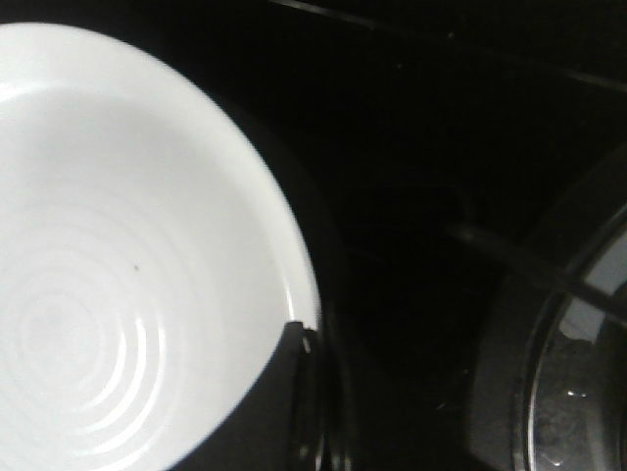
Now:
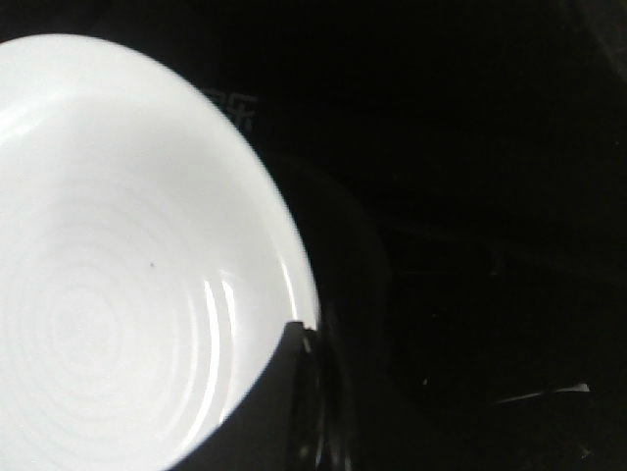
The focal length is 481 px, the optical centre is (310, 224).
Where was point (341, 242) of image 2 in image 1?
out of view
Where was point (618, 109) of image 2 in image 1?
out of view
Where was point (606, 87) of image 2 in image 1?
out of view
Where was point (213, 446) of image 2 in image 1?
on the gripper
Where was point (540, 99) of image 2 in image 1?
out of view
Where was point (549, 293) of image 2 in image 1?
out of view
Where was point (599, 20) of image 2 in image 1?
out of view
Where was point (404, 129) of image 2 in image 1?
out of view
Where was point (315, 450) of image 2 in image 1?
on the gripper
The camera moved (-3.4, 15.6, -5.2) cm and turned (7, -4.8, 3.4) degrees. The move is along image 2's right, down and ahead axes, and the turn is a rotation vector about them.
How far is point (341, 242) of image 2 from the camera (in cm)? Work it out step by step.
In image 1: out of view, so can't triangulate
Estimated depth ~ 19.2 cm
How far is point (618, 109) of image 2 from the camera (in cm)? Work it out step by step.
In image 1: out of view, so can't triangulate
Estimated depth ~ 17.0 cm
